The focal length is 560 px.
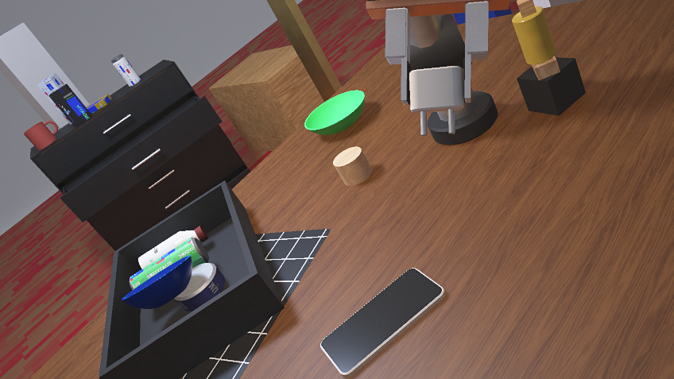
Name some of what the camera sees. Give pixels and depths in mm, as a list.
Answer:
- charger (436, 93): 380 mm
- phone (381, 321): 684 mm
- bowl (161, 286): 842 mm
- cylinder (352, 166): 981 mm

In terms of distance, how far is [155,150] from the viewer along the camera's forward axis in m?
2.336

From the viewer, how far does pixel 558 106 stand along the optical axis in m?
0.858

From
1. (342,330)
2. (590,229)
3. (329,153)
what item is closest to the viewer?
(590,229)

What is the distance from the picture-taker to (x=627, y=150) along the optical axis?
2.383 ft

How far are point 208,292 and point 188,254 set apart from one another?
9.1 cm

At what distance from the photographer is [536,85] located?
2.822 feet

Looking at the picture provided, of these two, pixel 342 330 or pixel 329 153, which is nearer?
pixel 342 330

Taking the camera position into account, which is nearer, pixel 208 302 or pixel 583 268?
pixel 583 268

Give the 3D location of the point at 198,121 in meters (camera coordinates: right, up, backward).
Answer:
(-0.597, 0.291, -2.391)

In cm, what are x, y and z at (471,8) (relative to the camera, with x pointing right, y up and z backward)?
(9.0, 12.1, -37.2)

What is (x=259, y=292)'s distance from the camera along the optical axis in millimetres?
791

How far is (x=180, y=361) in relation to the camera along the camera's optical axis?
793mm

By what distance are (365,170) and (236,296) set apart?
0.341 metres

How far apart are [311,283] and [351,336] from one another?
15.8 centimetres

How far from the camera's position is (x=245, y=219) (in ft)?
3.409

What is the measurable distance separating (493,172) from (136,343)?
633 millimetres

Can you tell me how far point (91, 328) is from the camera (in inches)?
41.56
